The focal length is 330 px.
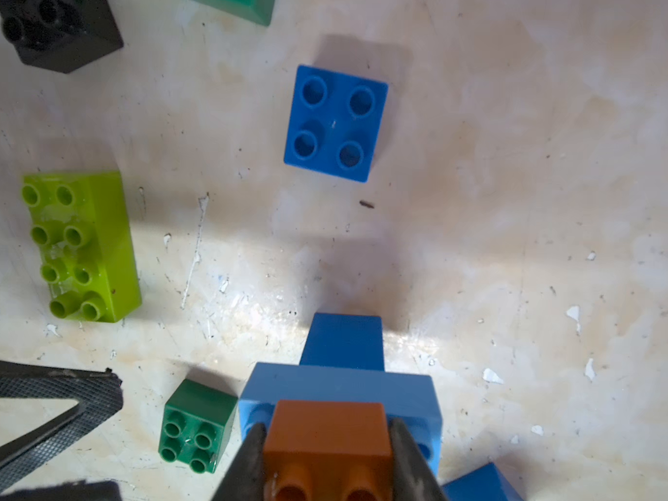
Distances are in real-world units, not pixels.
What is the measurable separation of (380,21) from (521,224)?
0.302ft

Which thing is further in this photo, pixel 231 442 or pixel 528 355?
pixel 231 442

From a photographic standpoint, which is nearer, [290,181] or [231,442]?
[290,181]

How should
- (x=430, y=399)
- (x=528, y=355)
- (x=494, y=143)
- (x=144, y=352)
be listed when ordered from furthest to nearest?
(x=144, y=352)
(x=528, y=355)
(x=494, y=143)
(x=430, y=399)

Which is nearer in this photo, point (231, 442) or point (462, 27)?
point (462, 27)

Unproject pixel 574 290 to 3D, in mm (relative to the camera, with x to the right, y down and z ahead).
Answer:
(101, 16, 140)

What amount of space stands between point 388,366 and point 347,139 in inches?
4.02

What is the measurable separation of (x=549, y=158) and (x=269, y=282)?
0.413ft

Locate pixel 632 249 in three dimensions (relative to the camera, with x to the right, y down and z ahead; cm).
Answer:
(11.9, 0.0, 13.4)

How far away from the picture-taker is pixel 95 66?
13.7 cm

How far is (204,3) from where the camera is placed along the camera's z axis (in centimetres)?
12.3

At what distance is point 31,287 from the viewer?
6.75 inches

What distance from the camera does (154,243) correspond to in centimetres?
15.6

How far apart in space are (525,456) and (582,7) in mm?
181

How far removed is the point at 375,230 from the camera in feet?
0.469

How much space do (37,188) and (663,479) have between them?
307 millimetres

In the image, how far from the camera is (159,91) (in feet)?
0.449

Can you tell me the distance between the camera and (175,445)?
162 mm

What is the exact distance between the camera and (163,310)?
166 millimetres

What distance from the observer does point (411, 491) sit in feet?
0.213

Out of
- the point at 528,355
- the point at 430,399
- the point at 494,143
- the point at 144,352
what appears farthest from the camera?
the point at 144,352

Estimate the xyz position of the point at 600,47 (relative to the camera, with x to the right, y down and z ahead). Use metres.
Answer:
(0.093, -0.066, 0.117)

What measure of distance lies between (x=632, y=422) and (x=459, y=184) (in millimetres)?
133
